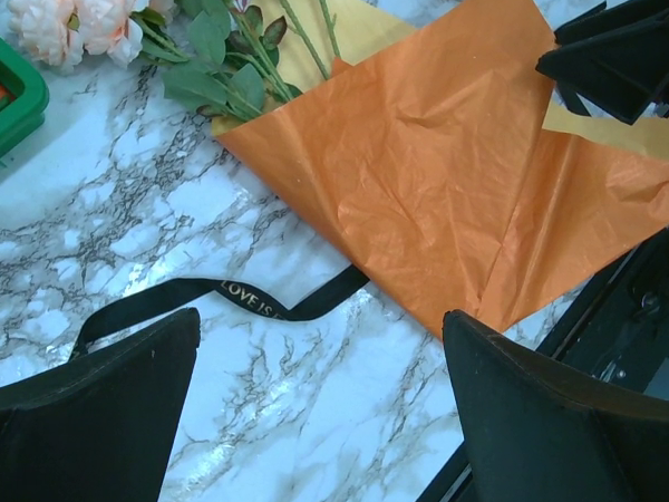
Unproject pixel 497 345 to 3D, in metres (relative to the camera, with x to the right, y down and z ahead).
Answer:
(0.040, 0.023, 0.106)

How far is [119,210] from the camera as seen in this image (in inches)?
14.23

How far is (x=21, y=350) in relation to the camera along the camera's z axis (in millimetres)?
333

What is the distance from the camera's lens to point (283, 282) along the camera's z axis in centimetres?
40.1

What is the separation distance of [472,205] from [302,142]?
0.177 metres

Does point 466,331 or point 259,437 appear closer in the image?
point 466,331

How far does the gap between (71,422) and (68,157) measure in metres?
0.337

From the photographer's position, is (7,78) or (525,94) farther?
(525,94)

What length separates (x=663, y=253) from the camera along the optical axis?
554 millimetres

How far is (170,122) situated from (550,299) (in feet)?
1.340

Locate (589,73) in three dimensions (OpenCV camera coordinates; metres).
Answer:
(0.182, -0.127, 0.311)

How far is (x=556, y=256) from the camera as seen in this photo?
0.443 m

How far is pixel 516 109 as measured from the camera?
1.269 feet

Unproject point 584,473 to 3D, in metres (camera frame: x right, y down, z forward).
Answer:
(0.038, 0.034, 0.064)

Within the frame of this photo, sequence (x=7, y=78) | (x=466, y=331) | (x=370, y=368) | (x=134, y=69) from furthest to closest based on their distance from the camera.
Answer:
(x=370, y=368) → (x=134, y=69) → (x=7, y=78) → (x=466, y=331)

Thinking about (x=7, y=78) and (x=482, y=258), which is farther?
(x=482, y=258)

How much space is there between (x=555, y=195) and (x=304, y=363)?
0.977 ft

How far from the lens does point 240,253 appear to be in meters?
0.390

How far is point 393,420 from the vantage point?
0.428 meters

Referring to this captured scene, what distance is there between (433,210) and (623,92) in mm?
177

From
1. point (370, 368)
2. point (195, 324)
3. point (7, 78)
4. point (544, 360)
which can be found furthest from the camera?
point (370, 368)

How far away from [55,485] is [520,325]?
0.486m

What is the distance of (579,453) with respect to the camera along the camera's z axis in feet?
0.216
